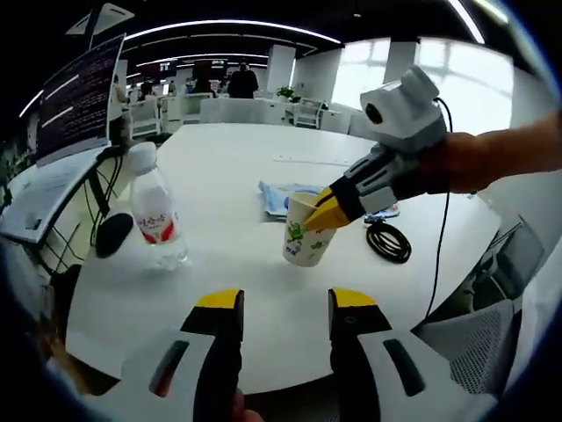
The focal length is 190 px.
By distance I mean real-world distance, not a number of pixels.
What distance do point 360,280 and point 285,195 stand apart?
0.769 ft

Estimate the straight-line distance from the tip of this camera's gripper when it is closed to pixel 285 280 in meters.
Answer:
0.135

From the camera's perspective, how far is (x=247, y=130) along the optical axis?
89.2 cm

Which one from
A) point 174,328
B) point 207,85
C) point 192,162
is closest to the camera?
point 174,328

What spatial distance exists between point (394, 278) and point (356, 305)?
9.93 inches

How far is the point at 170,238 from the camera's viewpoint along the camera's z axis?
18.8 cm

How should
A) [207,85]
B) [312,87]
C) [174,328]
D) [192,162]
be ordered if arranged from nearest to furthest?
[174,328], [192,162], [207,85], [312,87]

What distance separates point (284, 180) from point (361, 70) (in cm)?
410.0

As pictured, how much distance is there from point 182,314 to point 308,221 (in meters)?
0.192

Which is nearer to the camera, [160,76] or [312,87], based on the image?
[160,76]

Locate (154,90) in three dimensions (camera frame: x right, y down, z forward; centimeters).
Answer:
(-234.5, -211.6, 213.9)

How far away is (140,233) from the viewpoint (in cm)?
25.7

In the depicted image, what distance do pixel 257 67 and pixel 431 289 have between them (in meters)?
6.736

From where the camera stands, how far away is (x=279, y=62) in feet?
14.521

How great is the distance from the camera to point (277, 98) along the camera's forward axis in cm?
342.2

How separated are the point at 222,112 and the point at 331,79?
433.2cm

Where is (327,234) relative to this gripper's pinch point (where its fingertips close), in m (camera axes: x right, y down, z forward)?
(0.051, -0.022, 0.084)

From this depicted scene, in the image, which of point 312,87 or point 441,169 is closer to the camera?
point 441,169

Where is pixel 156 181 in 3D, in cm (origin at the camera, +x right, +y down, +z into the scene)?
(-13.0, -2.8, 15.2)

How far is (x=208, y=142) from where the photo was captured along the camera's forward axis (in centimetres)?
67.0

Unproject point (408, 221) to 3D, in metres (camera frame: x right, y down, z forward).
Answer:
(0.338, 0.032, 0.431)

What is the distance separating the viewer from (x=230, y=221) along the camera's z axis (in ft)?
1.081

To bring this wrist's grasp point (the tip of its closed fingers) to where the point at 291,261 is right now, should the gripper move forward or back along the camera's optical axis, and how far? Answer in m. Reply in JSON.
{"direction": "forward", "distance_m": 0.102}

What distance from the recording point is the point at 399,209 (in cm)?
47.2

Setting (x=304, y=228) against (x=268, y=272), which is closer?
(x=304, y=228)

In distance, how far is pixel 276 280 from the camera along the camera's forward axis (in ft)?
0.813

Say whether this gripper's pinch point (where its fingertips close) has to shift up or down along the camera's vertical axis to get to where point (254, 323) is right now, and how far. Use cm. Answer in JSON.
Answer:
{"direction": "down", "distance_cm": 8.6}
